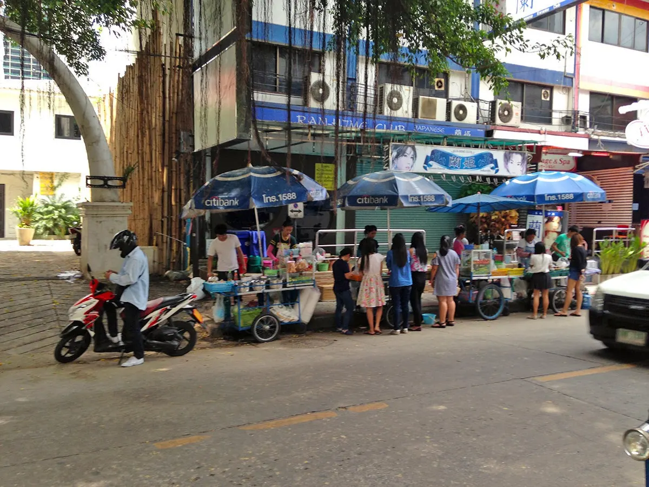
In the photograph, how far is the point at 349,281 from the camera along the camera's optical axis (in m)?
9.09

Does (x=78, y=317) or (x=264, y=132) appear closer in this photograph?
(x=78, y=317)

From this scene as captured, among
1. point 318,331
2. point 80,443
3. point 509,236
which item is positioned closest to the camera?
point 80,443

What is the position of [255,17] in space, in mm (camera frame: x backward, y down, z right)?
(-6141, -2604, -802)

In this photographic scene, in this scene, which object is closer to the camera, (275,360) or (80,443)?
(80,443)

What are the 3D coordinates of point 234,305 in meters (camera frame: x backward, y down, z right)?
(-8.45, 0.98, -1.42)

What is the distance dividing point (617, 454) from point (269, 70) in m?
12.7

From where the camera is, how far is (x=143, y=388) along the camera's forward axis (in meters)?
5.75

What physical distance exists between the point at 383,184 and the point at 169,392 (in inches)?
221

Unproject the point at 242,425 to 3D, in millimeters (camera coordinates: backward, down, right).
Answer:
(-4625, 1576, -716)

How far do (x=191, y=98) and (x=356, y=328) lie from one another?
4.85 m

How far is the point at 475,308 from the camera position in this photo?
36.1ft

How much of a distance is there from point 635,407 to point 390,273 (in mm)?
4558

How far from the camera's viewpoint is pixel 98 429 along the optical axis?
178 inches

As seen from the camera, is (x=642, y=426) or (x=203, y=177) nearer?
(x=642, y=426)

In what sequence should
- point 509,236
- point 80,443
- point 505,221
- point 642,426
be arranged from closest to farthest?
1. point 642,426
2. point 80,443
3. point 509,236
4. point 505,221

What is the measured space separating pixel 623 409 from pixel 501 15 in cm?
756

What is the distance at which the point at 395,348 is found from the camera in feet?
25.7

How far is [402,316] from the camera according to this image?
30.6 ft

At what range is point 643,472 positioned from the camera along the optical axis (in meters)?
3.76

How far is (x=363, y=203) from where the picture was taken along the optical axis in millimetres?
9719

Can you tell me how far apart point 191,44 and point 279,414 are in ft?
13.1

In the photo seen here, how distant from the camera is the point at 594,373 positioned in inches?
253
